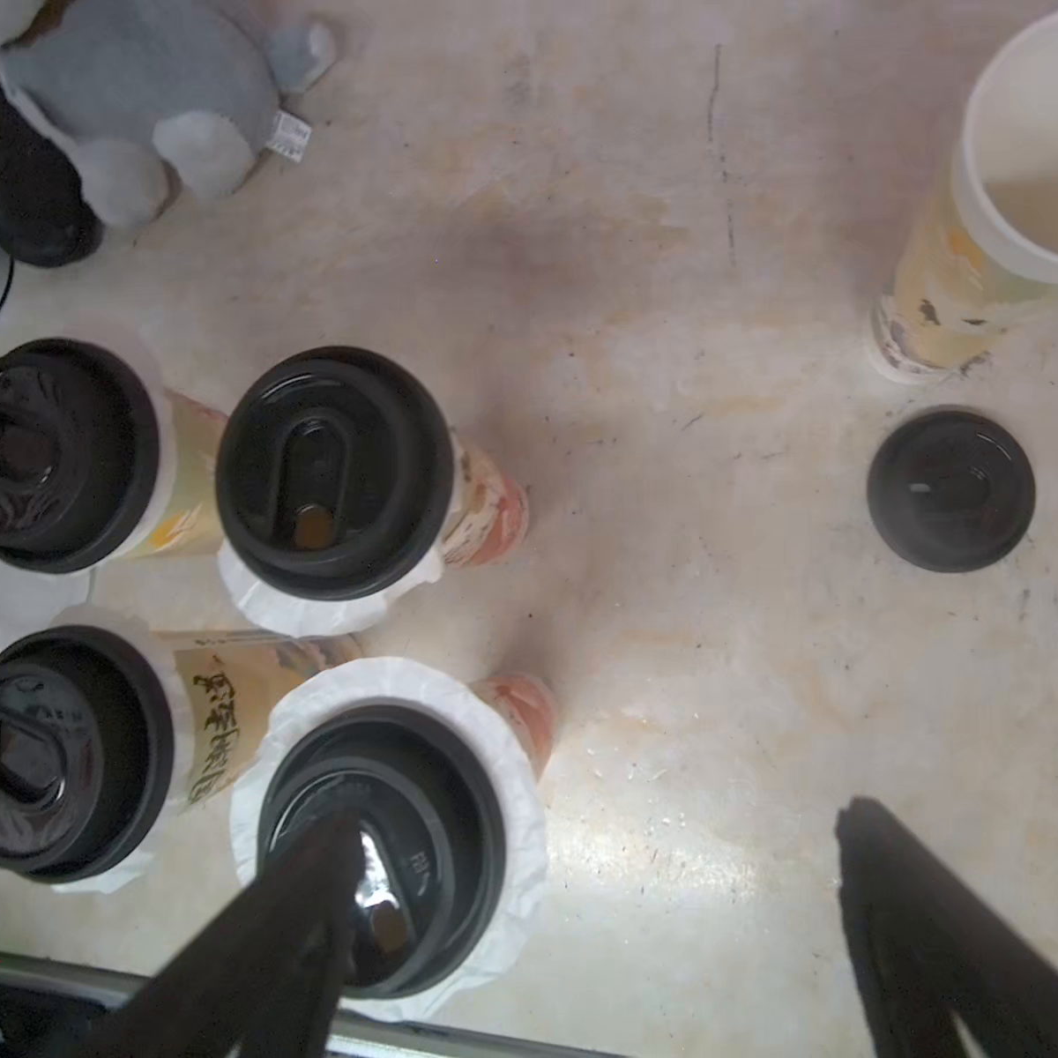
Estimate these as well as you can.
Planning a pinch grasp on the black lid at column 336, row 438: how wide is it? Answer in cm. Digits only.
8.3
